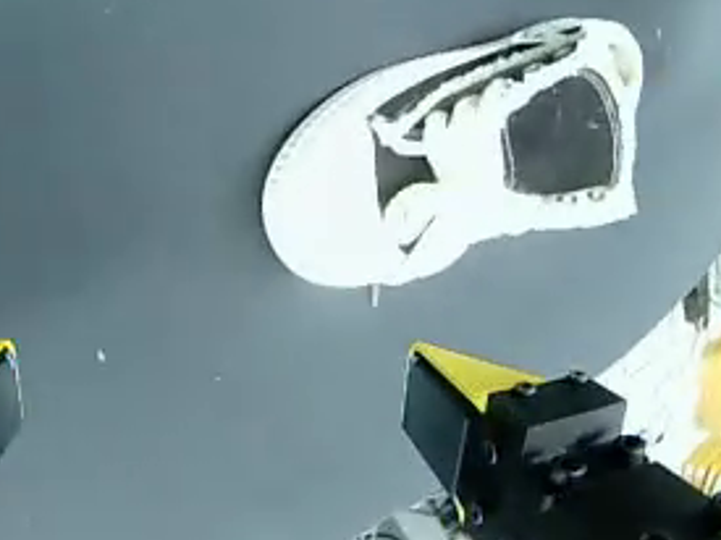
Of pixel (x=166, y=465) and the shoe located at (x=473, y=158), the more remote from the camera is pixel (x=166, y=465).
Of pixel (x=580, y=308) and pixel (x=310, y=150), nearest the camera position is pixel (x=310, y=150).
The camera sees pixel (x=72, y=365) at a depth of 27.6 centimeters.
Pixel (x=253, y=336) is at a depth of 31.3 centimeters.
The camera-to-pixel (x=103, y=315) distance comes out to 27.5 centimeters.
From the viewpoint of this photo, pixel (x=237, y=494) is 34.3 centimeters away.
